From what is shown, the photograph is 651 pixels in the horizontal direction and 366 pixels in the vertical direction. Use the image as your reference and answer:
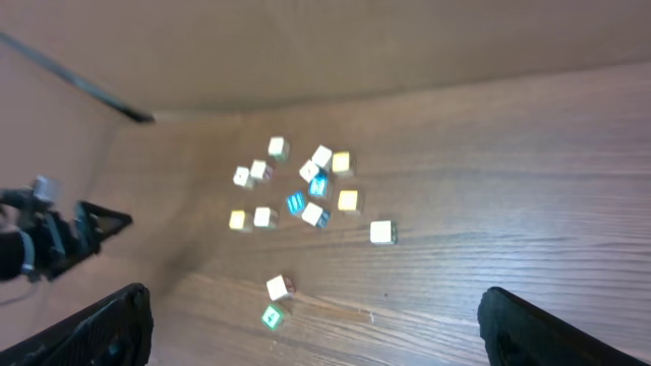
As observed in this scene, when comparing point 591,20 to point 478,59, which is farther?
point 478,59

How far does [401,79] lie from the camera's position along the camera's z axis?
0.575 meters

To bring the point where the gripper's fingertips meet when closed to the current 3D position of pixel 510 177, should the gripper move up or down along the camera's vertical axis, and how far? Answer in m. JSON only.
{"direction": "up", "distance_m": 0.041}

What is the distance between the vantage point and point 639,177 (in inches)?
15.87

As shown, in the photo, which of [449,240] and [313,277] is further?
[313,277]

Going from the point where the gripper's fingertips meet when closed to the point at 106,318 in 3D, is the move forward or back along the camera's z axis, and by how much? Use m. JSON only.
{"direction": "back", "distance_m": 0.021}

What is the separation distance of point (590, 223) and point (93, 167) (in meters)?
1.176

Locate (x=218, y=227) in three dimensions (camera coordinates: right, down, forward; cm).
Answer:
(-21.5, 9.4, 68.0)

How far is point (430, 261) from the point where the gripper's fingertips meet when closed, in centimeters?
41.9

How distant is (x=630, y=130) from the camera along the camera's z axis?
0.424 meters

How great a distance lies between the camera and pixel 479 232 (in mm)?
460

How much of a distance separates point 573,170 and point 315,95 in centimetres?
45.1

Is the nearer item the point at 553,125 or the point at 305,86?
the point at 553,125

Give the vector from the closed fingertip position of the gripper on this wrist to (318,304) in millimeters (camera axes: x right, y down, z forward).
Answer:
(-5, 161, 431)

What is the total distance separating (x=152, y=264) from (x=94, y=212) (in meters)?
0.302

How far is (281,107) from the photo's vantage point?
725mm

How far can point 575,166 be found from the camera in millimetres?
438

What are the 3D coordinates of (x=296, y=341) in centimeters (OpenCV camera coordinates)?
(-4.1, 25.3, 52.0)

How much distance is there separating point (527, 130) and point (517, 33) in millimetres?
138

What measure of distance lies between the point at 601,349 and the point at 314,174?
527 mm

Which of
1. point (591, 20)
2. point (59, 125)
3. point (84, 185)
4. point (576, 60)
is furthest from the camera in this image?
point (84, 185)

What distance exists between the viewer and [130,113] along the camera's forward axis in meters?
1.001

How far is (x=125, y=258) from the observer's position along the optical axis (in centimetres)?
77.6

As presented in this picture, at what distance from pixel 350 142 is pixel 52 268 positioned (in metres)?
0.495

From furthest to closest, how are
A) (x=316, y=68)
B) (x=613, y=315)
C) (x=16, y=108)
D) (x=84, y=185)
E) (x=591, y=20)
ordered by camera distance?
1. (x=84, y=185)
2. (x=16, y=108)
3. (x=316, y=68)
4. (x=591, y=20)
5. (x=613, y=315)

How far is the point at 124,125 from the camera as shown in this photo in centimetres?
100.4

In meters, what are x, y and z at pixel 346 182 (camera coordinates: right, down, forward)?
(0.042, 0.002, 0.584)
